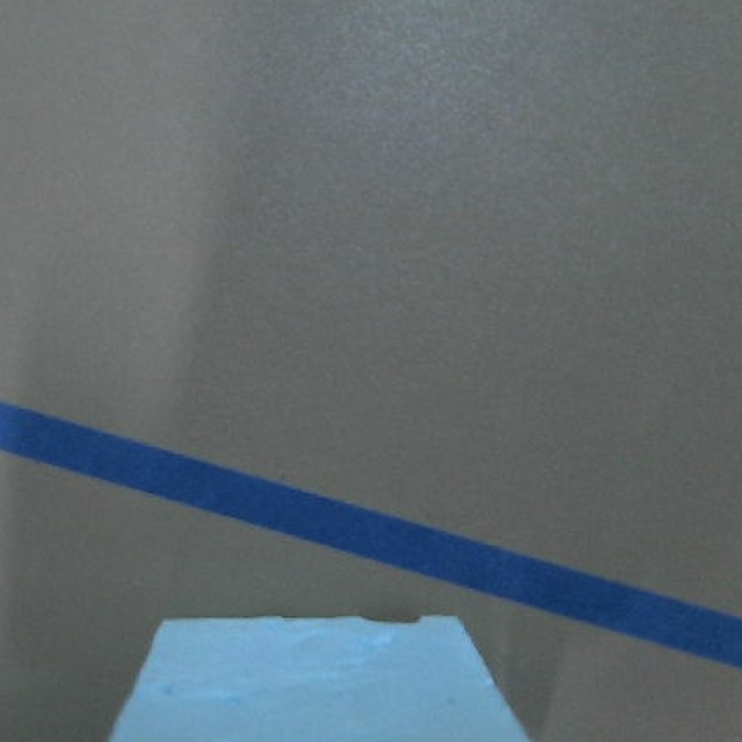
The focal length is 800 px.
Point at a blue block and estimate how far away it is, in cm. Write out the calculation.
Pixel: (259, 704)
Opposite edges: (125, 706), (506, 706)
Size in the image = 506 − 125 = 381 px
Actual size ≈ 6.1 cm
Distance from the camera = focal length × actual size / size in the image = 800 × 6.1 / 381 = 12.8 cm
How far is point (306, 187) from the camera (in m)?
0.16
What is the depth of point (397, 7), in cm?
16.1
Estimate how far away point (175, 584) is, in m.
0.17
